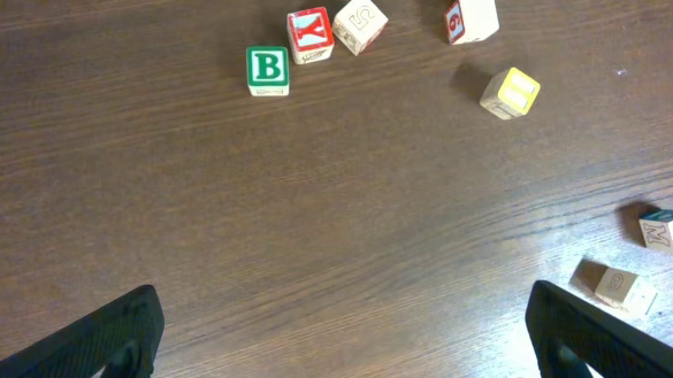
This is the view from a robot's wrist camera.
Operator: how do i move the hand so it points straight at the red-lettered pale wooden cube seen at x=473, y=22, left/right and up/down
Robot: 4.0 inches to the right, 1.9 inches up.
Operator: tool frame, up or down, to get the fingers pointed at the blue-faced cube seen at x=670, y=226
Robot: Down.
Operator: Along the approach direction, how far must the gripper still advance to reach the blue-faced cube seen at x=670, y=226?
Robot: 7.9 inches.
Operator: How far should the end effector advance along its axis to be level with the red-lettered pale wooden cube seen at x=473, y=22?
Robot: 10.1 inches.
